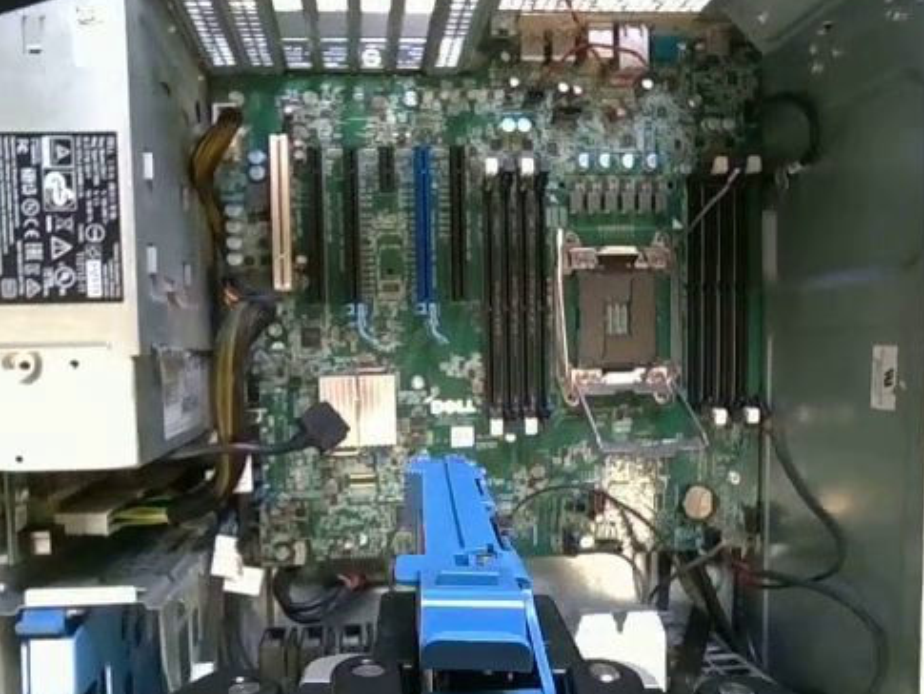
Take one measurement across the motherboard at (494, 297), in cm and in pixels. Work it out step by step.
Actual size ~ 26.5 cm
Edge pixels: (485, 65), (504, 508)
Size in the image = sqrt((504 - 485)**2 + (508 - 65)**2) = 443 px
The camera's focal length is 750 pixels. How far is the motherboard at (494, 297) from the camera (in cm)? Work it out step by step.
Depth = focal length * actual size / size in the image = 750 * 26.5 / 443 = 44.9 cm
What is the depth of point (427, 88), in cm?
44.0
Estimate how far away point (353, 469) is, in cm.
45.2
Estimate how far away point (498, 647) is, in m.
0.112
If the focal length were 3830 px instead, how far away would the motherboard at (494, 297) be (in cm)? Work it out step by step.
Depth = focal length * actual size / size in the image = 3830 * 26.5 / 443 = 229.1 cm
